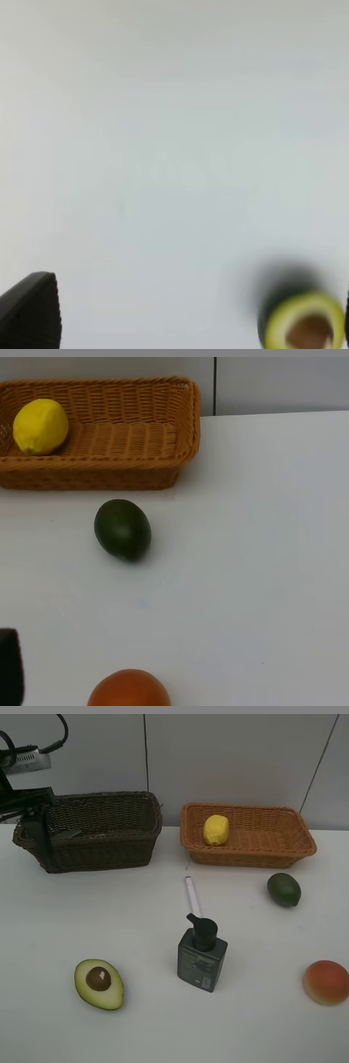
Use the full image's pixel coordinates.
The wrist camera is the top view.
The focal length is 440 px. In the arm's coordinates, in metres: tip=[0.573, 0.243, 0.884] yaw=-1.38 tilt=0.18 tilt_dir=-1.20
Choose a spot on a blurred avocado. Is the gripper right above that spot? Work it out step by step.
Blurred avocado: at (302, 327)
Going straight down, the gripper lands at: (149, 134)
Error right in the image ~ 0.095 m
Error up in the image ~ -0.129 m
Image right, in the arm's axes = (cos(yaw), sin(yaw)) = (cos(-1.38), sin(-1.38)) = (0.190, -0.982)
Image up, in the arm's axes = (-sin(yaw), cos(yaw)) = (0.982, 0.190)
Move = error right * image right + error up * image up = 0.095 * (0.190, -0.982) + (-0.129) * (0.982, 0.190) = (-0.109, -0.118) m
New position = tip + move = (0.573, 0.243) + (-0.109, -0.118) = (0.464, 0.125) m
Distance to move = sqrt((-0.109)**2 + (-0.118)**2) = 0.161 m
Lined up (within 0.02 m)? 0.161 >= 0.02, so no
